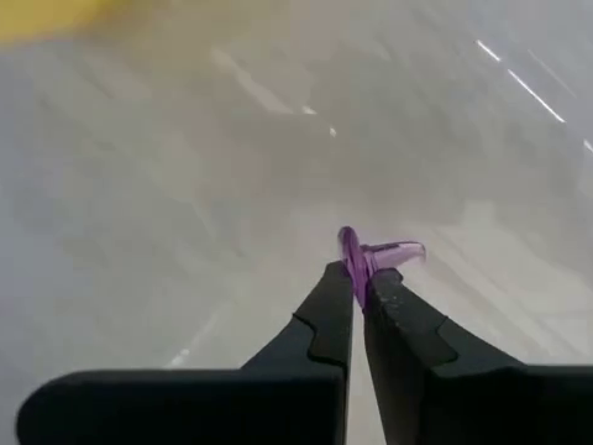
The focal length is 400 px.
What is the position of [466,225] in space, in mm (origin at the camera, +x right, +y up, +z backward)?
(57, -1, -130)

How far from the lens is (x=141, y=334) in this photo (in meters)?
0.179

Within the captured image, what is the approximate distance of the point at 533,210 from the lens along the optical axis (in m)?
0.123

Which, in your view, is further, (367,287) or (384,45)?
(384,45)

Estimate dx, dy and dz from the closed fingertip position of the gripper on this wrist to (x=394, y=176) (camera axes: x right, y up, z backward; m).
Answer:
(0.013, 0.034, -0.022)

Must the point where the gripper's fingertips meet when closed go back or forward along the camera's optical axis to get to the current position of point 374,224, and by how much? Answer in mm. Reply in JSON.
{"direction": "forward", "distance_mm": 29}

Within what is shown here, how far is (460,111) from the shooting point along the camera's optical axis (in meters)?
0.119

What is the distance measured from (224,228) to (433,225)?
0.247 feet

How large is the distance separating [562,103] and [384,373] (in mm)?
94

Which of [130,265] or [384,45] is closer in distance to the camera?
[384,45]

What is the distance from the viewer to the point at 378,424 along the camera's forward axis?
0.541 ft

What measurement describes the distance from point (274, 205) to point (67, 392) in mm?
112

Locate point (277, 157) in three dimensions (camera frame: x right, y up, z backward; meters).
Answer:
(-0.006, 0.022, -0.138)

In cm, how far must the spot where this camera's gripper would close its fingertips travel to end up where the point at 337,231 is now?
3.7

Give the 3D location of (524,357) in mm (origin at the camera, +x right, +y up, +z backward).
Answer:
(83, -50, -140)

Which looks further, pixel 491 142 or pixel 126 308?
pixel 126 308

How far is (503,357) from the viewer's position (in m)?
0.060

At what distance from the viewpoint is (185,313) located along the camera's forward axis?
17.0 cm

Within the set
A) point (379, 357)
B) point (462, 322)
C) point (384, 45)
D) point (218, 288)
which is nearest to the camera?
point (379, 357)

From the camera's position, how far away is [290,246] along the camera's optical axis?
0.486 feet

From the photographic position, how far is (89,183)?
0.160m

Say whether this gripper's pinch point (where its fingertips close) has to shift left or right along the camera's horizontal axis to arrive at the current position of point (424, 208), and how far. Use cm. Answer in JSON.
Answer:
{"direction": "right", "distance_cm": 2.4}

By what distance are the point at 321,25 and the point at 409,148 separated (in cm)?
4.6

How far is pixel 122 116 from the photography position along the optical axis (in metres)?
0.147

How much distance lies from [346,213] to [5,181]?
138 millimetres

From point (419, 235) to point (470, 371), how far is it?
3.26 inches

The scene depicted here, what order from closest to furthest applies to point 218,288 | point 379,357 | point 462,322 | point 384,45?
point 379,357
point 384,45
point 462,322
point 218,288
